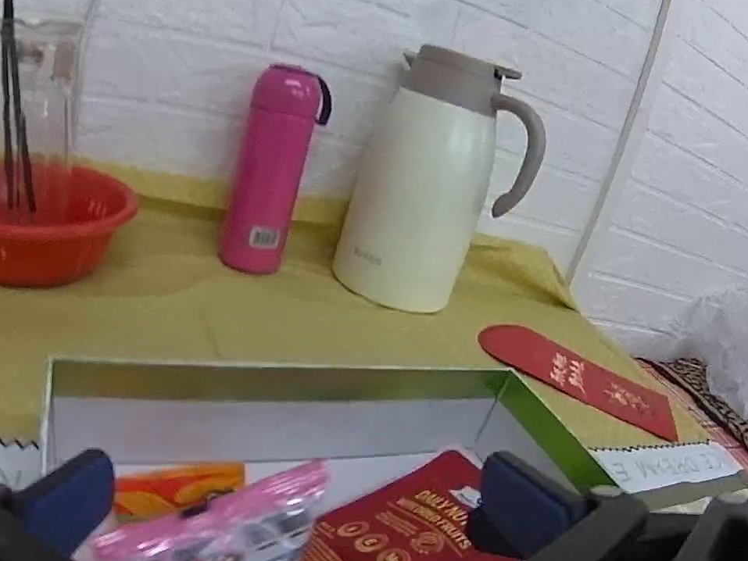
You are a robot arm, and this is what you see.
Q: If the robot picked up the red envelope at (576, 377), would it need to carry it left or right to reach the pink flask at (269, 170)? Format: JSON
A: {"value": "left"}
Q: From the camera's point of view, does the red nut packet at (405, 546) need to move closer or farther to get to the red envelope at (576, 377)? Format: JSON
A: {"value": "farther"}
Q: To reach the pink flask at (269, 170) in this image, which way should the yellow-green cloth at (148, 327) go vertically? Format: JSON
A: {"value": "up"}
